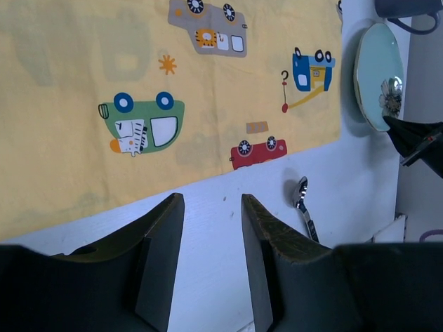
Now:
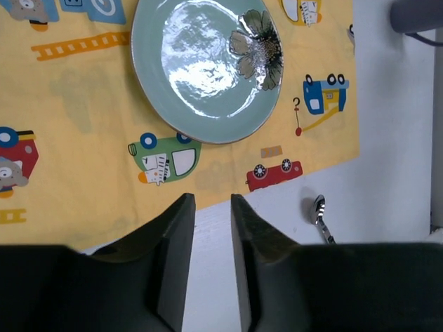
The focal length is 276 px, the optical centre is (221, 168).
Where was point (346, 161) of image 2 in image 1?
[328, 144]
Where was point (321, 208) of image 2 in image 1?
[303, 190]
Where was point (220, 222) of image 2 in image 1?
[201, 202]
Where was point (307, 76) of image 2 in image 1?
[296, 49]
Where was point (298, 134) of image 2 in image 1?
[284, 110]
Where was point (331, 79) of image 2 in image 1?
[319, 56]
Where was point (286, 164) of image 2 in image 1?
[271, 142]
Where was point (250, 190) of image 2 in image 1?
[234, 168]
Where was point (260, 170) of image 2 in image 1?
[244, 147]
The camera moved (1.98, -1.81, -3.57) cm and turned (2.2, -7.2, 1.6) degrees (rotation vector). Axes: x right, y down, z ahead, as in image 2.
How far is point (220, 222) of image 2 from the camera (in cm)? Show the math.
Match in image 1: (201, 202)
Lens distortion: small
Corrected for the turn = (201, 202) rotated by (-2.2, 7.2, -1.6) degrees = (237, 213)
Shift in x = 237 - 220 = 17 px
Pixels from centre = 237 - 221 = 16 px
Depth = (focal length * move right - pixels from centre * move ahead) / shift = (276 * 1.98 - 16 * (-3.57)) / 17 = (546.48 - (-57.12)) / 17 = 603.6 / 17 = 35.5 cm
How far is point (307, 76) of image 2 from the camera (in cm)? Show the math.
Match in image 1: (296, 49)
Lens distortion: small
Corrected for the turn = (296, 49) rotated by (-2.2, 7.2, -1.6) degrees = (330, 54)
Shift in x = 330 - 307 = 23 px
Pixels from centre = 330 - 221 = 109 px
Depth = (focal length * move right - pixels from centre * move ahead) / shift = (276 * 1.98 - 109 * (-3.57)) / 23 = (546.48 - (-389.13)) / 23 = 935.61 / 23 = 40.7 cm
